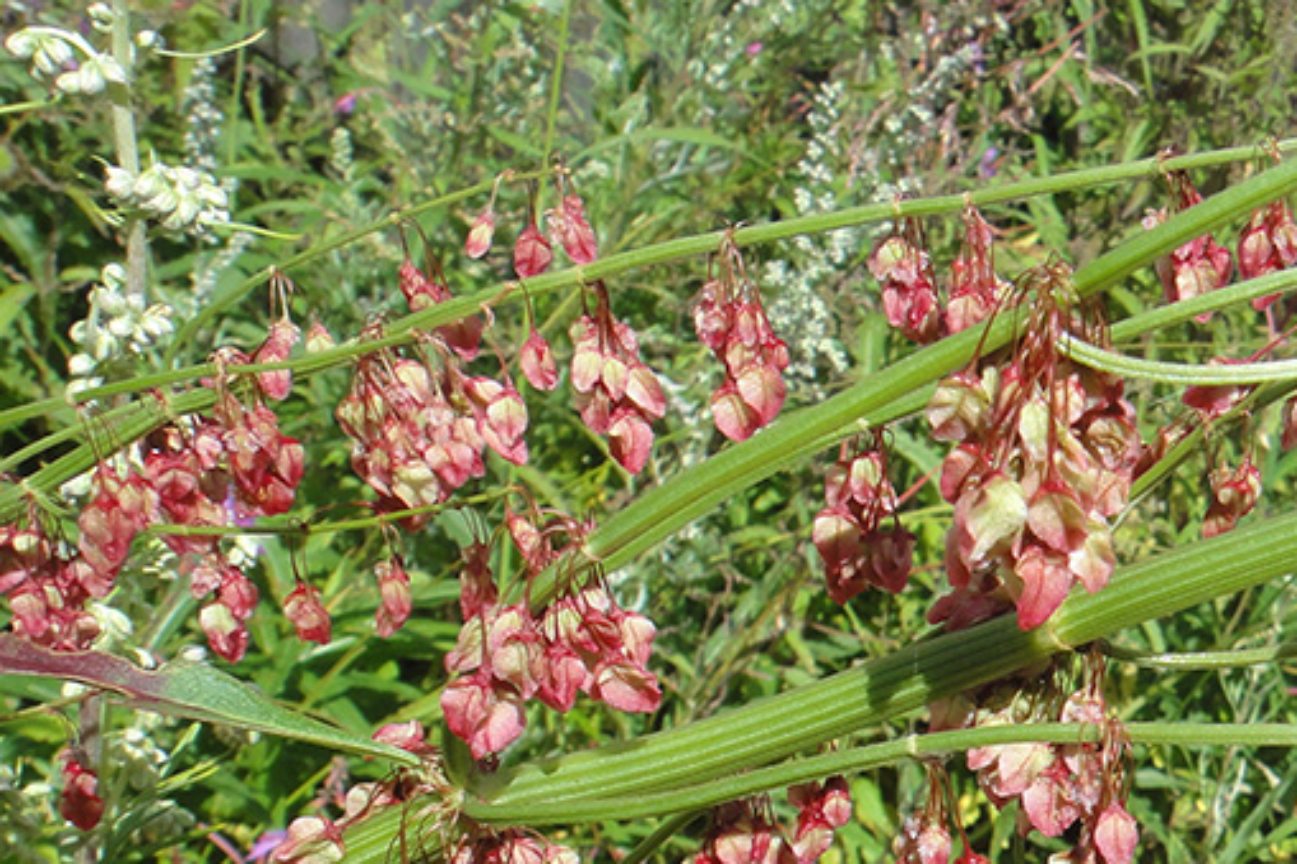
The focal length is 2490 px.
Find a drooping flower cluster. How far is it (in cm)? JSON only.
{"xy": [1033, 470], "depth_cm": 25.1}
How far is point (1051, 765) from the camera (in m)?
0.281
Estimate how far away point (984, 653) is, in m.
0.283
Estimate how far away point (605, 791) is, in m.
0.289
